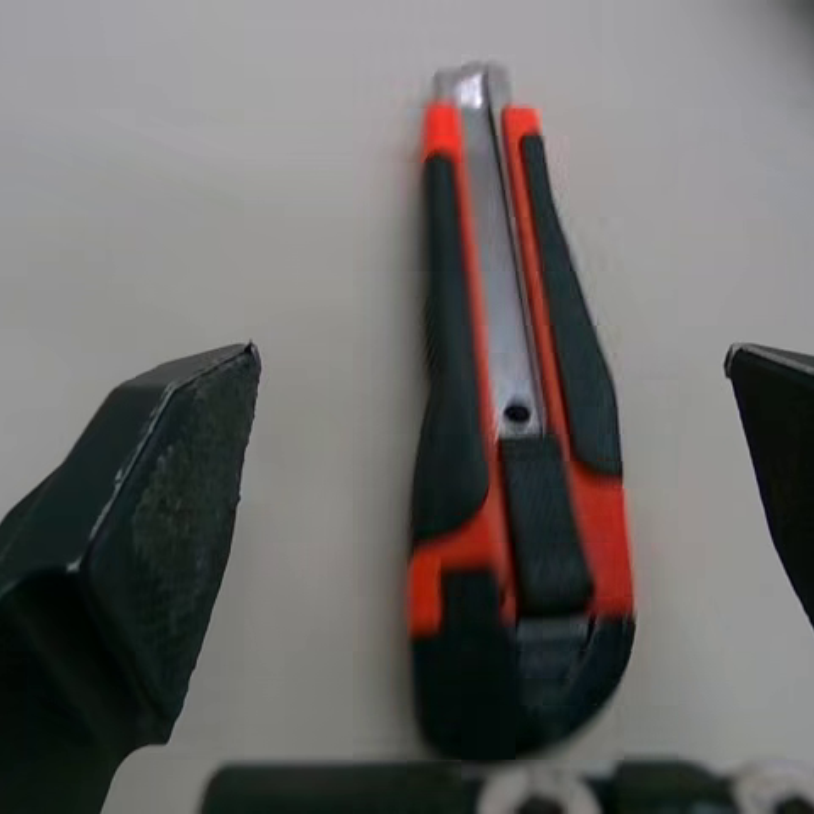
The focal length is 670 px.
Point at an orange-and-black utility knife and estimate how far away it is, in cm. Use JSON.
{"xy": [519, 567], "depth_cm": 11.1}
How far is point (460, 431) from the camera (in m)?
0.125
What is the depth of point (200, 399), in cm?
7.7
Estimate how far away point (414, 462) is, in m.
0.130
